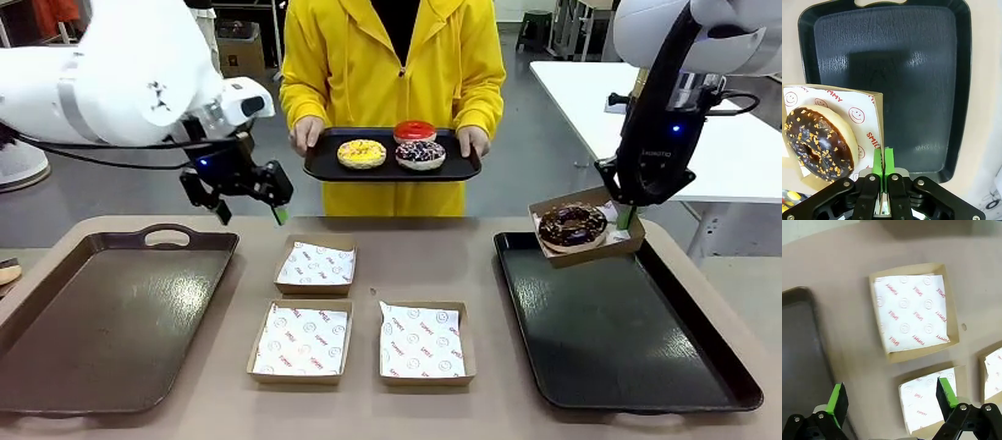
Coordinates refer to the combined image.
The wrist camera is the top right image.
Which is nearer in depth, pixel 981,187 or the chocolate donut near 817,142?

the chocolate donut near 817,142

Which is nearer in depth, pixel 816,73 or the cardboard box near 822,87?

the cardboard box near 822,87

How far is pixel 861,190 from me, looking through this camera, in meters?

0.091 meters

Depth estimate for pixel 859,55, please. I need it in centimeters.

27.1 centimeters

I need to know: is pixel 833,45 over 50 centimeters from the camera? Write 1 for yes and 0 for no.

0

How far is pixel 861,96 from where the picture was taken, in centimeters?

13.7 centimeters

